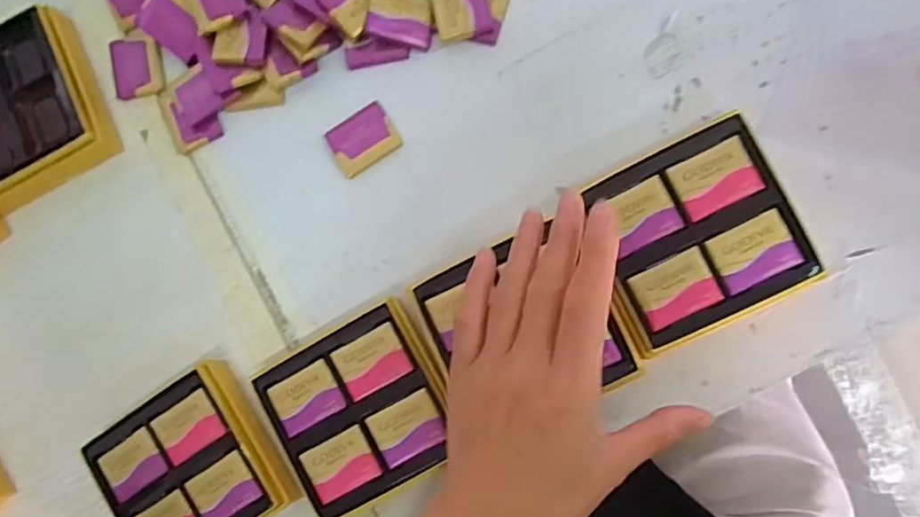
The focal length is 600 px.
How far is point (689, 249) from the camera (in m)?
0.307
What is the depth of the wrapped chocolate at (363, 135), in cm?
36.5
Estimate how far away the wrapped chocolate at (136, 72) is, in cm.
38.3
